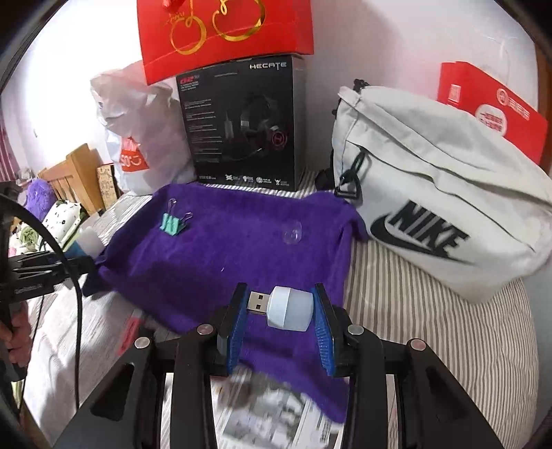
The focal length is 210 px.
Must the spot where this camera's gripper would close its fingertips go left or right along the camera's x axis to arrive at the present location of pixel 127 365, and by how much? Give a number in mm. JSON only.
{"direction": "left", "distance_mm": 55}

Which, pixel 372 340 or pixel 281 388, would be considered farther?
pixel 281 388

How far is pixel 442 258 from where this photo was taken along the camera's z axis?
0.615ft

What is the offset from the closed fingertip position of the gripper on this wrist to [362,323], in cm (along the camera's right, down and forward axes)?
(8.3, 5.4, 6.4)

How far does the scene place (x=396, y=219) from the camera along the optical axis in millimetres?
215

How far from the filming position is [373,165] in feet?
0.71

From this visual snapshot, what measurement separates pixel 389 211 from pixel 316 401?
8.14 inches

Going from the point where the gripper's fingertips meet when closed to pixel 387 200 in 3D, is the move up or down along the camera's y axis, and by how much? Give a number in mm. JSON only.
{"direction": "up", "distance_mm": 76}

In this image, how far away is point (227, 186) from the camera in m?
0.40

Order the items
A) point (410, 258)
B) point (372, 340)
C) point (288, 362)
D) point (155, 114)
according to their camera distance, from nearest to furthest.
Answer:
point (372, 340) → point (288, 362) → point (410, 258) → point (155, 114)

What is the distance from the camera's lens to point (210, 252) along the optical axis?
0.886 ft

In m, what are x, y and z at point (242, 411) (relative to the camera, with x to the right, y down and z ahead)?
(-0.034, 0.155, 0.137)

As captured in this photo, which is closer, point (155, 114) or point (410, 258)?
point (410, 258)

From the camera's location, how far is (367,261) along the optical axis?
25.4 cm

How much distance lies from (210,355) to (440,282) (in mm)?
275

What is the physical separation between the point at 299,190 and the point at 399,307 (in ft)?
0.85

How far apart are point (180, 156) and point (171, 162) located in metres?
0.02

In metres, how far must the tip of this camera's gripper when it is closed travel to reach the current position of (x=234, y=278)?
0.12

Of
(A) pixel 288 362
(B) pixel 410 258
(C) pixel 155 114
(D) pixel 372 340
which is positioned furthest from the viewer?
(C) pixel 155 114

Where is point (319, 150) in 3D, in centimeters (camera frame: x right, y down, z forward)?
(7.7, -16.8, 39.7)

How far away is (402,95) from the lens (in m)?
0.18

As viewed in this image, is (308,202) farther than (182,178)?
No

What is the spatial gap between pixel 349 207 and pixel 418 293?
0.458ft

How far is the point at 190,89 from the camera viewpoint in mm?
274

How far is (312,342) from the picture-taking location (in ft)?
0.54

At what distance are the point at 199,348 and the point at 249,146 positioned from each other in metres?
0.33

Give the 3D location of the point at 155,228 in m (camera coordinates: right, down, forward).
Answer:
(-0.210, -0.011, 0.313)
